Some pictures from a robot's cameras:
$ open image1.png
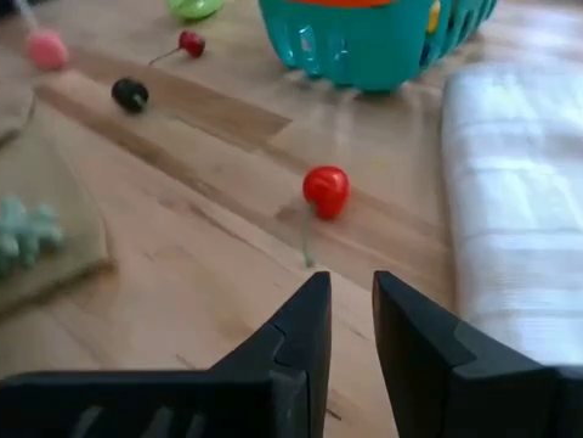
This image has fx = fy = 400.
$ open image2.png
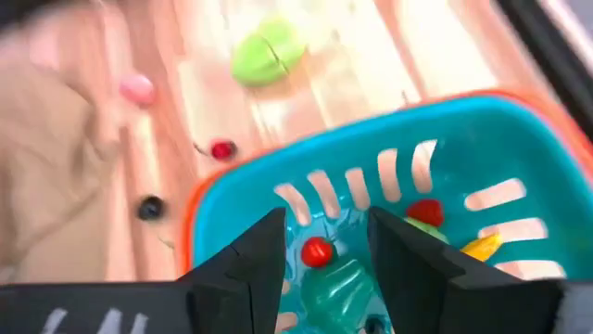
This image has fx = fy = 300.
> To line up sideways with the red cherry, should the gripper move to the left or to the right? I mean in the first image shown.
left
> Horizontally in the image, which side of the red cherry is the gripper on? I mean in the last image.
left
